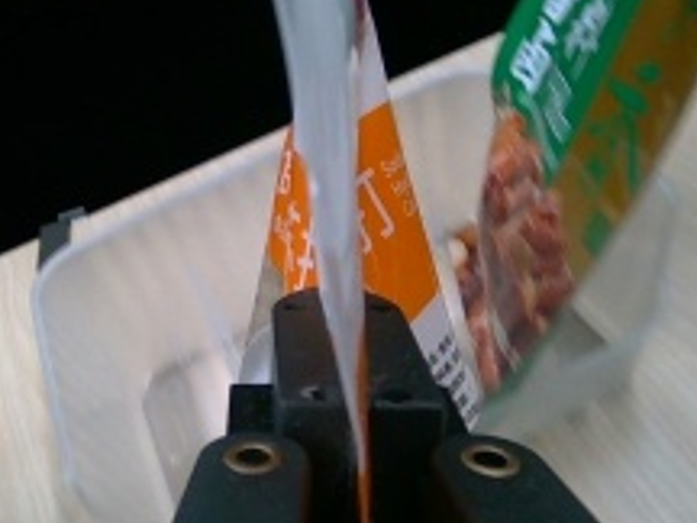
Question: Check which of the orange-and-white packet @ (337, 208) and the green-and-brown bag @ (588, 111) is farther from the camera. Answer in JSON.
Answer: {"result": "green-and-brown bag"}

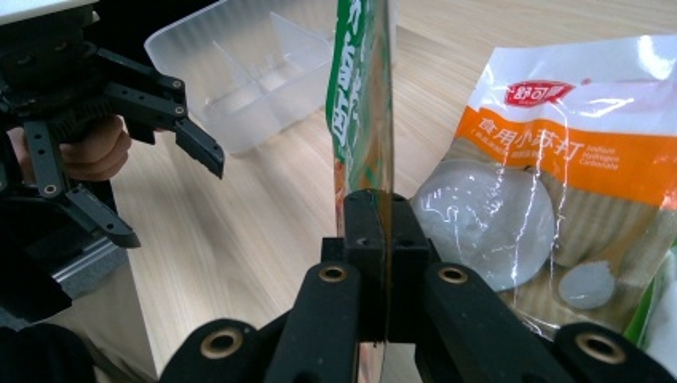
Question: Check which of pixel (422, 147) and the white-and-orange packet @ (559, 160) is farther from the camera. Answer in JSON.
Answer: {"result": "pixel (422, 147)"}

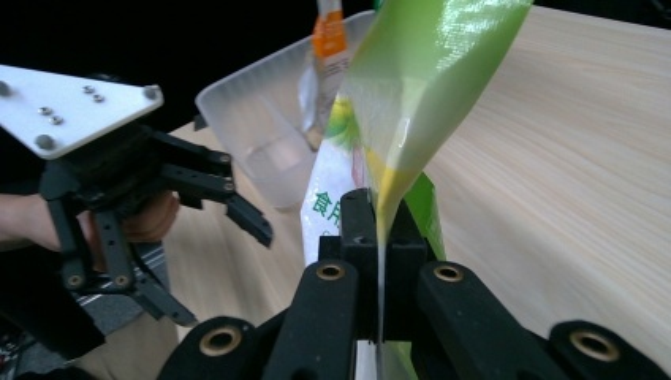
Question: Check which of the pouch @ (431, 72) and pixel (192, 138) is farther from the camera. Answer in JSON.
Answer: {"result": "pixel (192, 138)"}

